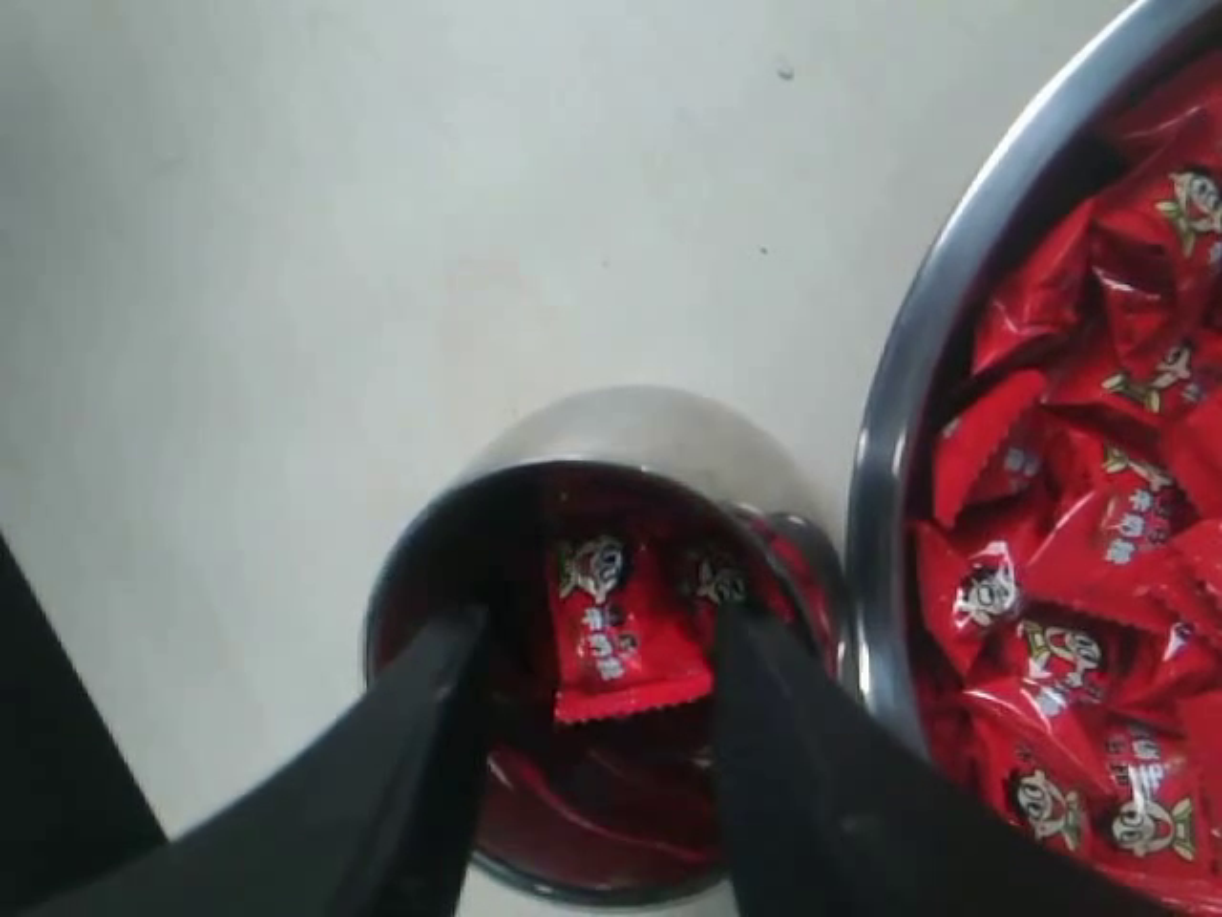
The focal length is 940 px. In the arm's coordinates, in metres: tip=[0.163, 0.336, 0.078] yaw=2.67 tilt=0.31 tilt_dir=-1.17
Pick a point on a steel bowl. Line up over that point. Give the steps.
Steel bowl: at (1041, 170)
Spot straight below the gripper: (672, 546)
Error right in the image ≈ 0.058 m
Error up in the image ≈ 0.068 m
Image right, in the arm's axes = (cos(yaw), sin(yaw)) = (cos(2.67), sin(2.67)) = (-0.891, 0.454)
Image up, in the arm's axes = (-sin(yaw), cos(yaw)) = (-0.454, -0.891)
Move = error right · image right + error up · image up = 0.058 · (-0.891, 0.454) + 0.068 · (-0.454, -0.891) = (-0.083, -0.034) m
Target = tip + move = (0.163, 0.336) + (-0.083, -0.034) = (0.080, 0.302) m
Length of the move = √((-0.083)² + (-0.034)²) = 0.090 m
Lined up before the move (within 0.02 m)? 0.090 ≥ 0.02, so no
